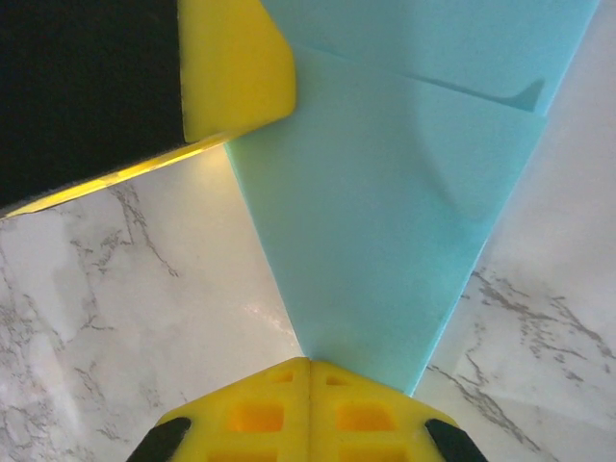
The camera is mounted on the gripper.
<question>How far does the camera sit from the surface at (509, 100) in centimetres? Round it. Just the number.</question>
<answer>7</answer>
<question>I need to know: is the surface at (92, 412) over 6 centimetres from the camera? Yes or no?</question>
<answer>yes</answer>
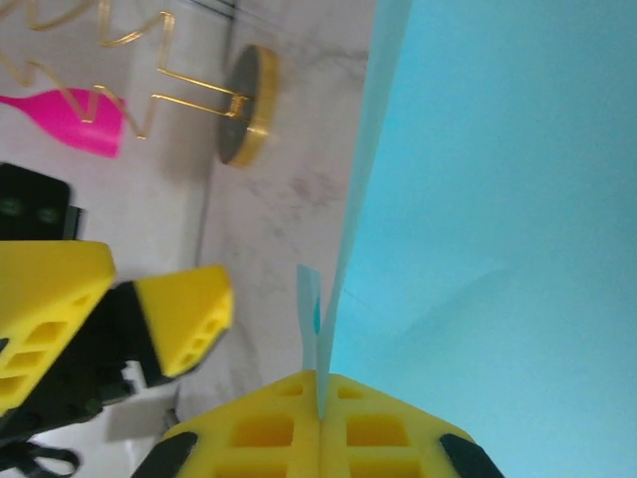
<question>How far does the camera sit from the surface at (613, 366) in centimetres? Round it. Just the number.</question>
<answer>15</answer>
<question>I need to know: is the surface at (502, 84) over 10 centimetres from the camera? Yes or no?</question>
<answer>yes</answer>
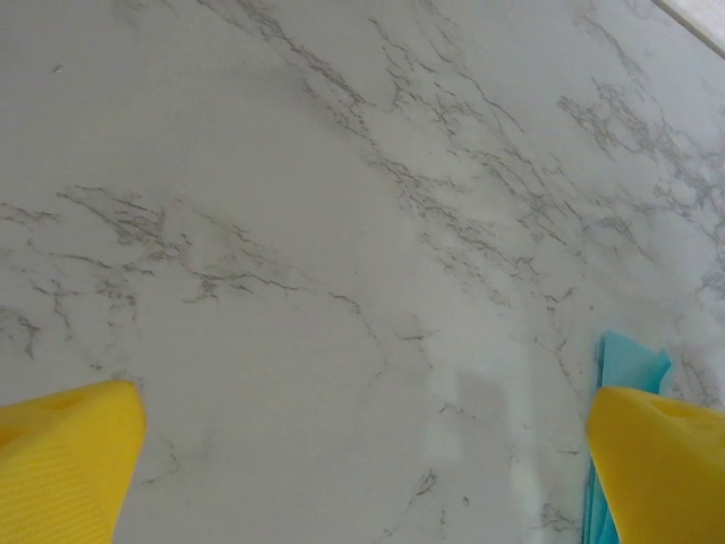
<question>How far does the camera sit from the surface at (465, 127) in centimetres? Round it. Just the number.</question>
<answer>27</answer>
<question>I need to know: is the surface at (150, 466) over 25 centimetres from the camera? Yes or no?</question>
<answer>no</answer>
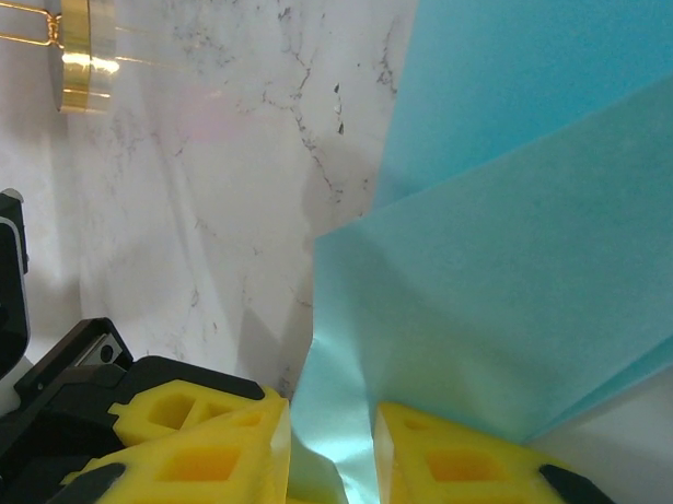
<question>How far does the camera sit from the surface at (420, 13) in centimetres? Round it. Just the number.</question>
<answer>9</answer>
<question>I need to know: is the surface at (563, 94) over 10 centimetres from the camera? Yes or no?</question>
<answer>no</answer>
